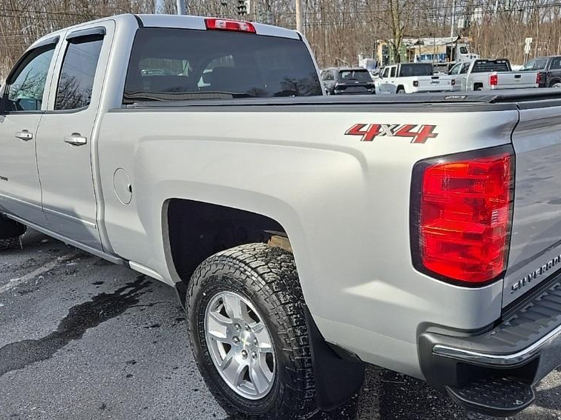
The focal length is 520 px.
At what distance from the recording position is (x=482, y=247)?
165 cm

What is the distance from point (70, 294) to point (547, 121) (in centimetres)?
384

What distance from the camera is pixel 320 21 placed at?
55.2 metres

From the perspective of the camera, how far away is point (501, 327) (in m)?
1.76

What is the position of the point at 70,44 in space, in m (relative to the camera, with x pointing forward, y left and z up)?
(3.74, 1.47, 1.17)

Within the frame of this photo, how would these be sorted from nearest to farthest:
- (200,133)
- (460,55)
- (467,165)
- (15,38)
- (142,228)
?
(467,165), (200,133), (142,228), (460,55), (15,38)

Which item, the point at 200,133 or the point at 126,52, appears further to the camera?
the point at 126,52

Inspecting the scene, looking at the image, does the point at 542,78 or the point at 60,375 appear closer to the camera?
the point at 60,375

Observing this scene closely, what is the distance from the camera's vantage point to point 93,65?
3426 mm

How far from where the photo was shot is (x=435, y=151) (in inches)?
63.8

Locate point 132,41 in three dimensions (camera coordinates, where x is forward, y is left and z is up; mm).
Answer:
(3296, 921, 1054)

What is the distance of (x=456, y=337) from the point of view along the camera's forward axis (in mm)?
1711

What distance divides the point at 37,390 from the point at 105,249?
2.95 ft

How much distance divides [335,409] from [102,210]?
184 centimetres

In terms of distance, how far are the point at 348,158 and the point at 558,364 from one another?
42.6 inches

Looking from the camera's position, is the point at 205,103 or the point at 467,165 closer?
the point at 467,165

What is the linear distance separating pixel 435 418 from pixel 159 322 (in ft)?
6.78

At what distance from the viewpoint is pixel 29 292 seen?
14.6 feet

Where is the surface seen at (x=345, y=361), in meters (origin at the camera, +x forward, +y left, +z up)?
(2.23, -0.28, -0.66)

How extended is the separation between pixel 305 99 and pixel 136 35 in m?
1.40

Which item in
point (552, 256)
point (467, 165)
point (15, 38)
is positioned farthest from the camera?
point (15, 38)

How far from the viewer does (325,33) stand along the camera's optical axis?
5584 centimetres

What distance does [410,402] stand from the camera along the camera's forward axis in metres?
2.67
